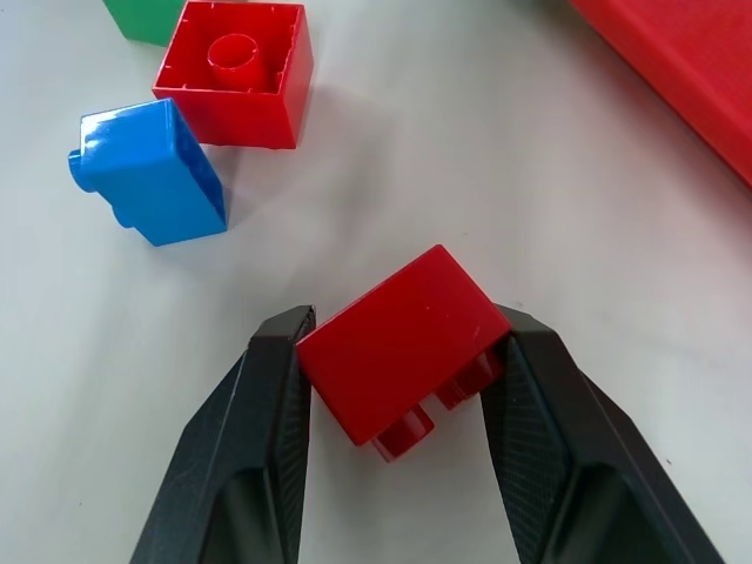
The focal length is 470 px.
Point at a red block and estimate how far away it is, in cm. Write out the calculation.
Pixel: (404, 334)
Edges: (331, 412), (486, 296)
Span in pixels = √((486 − 331)² + (412 − 296)²) = 194 px
Real span ≈ 3.2 cm
Distance = focal length × real span / span in pixels = 470 × 3.2 / 194 = 7.8 cm
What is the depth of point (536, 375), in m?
0.07
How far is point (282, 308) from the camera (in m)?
0.11
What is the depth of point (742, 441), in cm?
9.8
